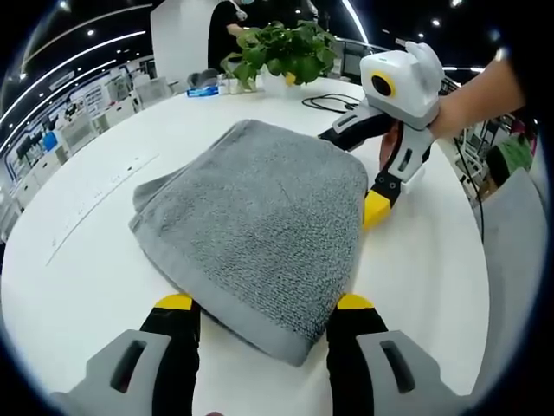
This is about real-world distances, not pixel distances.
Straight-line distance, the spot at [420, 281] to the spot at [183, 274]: 199 mm.
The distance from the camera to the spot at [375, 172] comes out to 236 mm.
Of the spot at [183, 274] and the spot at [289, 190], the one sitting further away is the spot at [289, 190].
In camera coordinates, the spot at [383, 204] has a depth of 134 mm.
